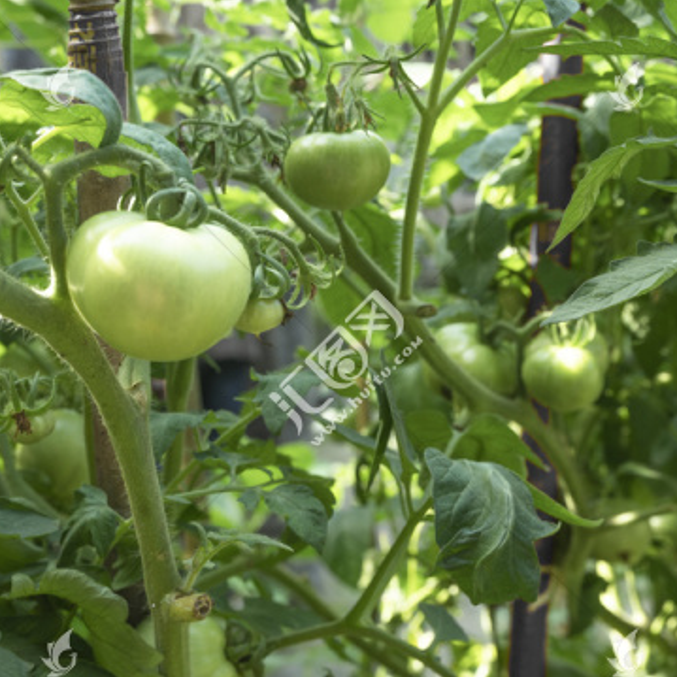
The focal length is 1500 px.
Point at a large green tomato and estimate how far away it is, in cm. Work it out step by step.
Location: (157, 283)
Edge pixels: (65, 264), (247, 300)
Span in the image = sqrt((247 - 65)^2 + (300 - 264)^2) = 186 px
Actual span: about 7.3 cm
Distance from the camera = focal length * actual span / span in the image = 1500 * 7.3 / 186 = 58.9 cm
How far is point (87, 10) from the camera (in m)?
0.77
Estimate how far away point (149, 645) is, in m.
0.75
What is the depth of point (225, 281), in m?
0.60
